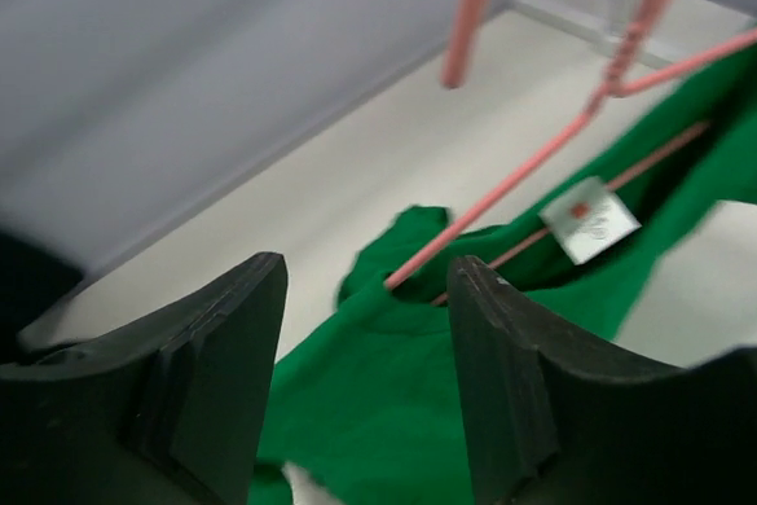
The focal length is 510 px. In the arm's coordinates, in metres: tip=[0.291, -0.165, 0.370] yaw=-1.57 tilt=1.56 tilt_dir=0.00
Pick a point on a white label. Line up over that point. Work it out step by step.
White label: pixel (588, 218)
Going straight down, the gripper lands at: (449, 467)
Error right in the picture ≈ 0.086 m
Error up in the picture ≈ 0.061 m
Picture right, in the arm's axes = (cos(yaw), sin(yaw)) = (cos(-1.57), sin(-1.57)) = (0.001, -1.000)
Picture up, in the arm's axes = (-sin(yaw), cos(yaw)) = (1.000, 0.001)
Move = error right × picture right + error up × picture up = 0.086 × (0.001, -1.000) + 0.061 × (1.000, 0.001) = (0.061, -0.086) m
Target = tip + move = (0.291, -0.165) + (0.061, -0.086) = (0.352, -0.251) m
Length of the move = √(0.061² + (-0.086)²) = 0.105 m
Lined up already (within 0.02 m)? 0.105 ≥ 0.02, so no
